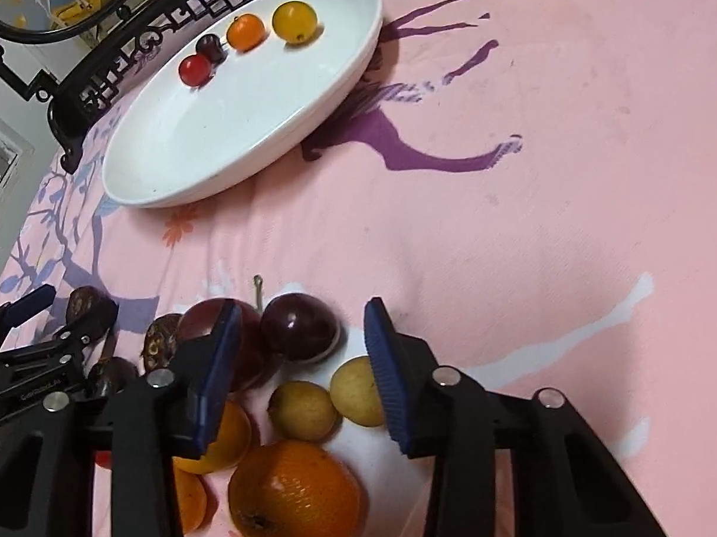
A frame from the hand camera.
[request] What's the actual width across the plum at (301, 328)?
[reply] About 3.0 cm across.
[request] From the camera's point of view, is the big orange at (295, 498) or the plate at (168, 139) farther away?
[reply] The plate, it's more distant.
